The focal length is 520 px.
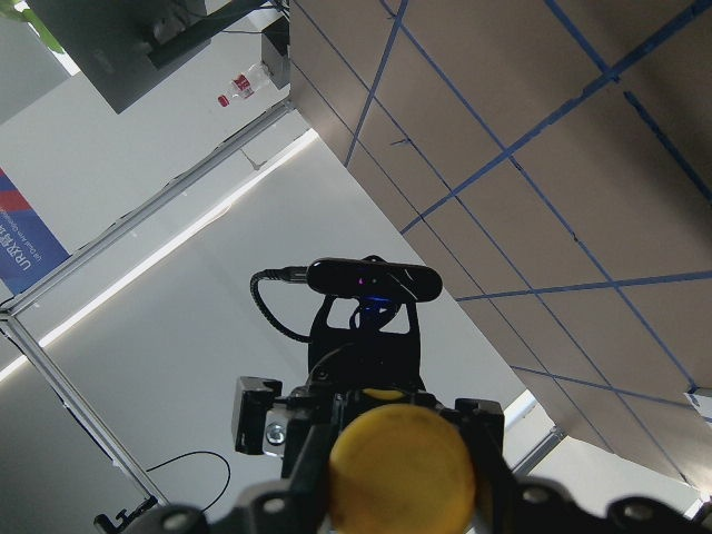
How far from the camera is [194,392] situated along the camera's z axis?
7.860ft

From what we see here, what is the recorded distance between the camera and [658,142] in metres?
0.497

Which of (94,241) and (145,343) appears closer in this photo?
(94,241)

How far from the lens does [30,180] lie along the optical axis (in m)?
2.381

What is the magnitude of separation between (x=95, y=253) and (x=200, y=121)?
4.532 feet

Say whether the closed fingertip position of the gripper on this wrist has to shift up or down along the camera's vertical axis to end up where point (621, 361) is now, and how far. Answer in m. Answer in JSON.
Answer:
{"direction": "down", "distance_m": 0.100}

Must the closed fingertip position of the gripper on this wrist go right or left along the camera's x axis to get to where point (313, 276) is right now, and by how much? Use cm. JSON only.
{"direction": "left", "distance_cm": 4.0}

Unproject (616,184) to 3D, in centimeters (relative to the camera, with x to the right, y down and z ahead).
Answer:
(29.3, -9.4, 58.5)

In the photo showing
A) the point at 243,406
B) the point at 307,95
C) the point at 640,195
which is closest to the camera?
the point at 243,406

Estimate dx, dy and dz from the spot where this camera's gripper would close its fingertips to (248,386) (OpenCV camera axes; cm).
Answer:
(-6.3, -0.1, 8.3)

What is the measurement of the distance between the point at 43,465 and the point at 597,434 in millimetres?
2303

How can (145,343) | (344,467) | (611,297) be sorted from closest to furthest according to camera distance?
(344,467)
(611,297)
(145,343)

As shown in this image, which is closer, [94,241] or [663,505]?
[663,505]

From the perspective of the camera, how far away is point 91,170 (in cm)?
242.2

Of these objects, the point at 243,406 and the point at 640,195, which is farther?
the point at 640,195

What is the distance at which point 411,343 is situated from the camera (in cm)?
31.0

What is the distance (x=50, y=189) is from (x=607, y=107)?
8.266ft

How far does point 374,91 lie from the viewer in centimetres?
94.7

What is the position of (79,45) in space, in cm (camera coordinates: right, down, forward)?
(-54.6, -43.5, 100.8)

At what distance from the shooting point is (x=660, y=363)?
77.0cm

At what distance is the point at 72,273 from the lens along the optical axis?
4.299 ft

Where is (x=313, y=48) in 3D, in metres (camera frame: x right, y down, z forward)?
(-0.091, -0.443, 1.048)

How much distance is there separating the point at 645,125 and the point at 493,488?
48.8 cm

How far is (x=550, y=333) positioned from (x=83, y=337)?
2101 mm

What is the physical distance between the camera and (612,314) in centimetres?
78.5

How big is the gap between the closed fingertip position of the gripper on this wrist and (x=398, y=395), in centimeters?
7.2

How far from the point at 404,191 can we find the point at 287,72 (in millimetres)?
451
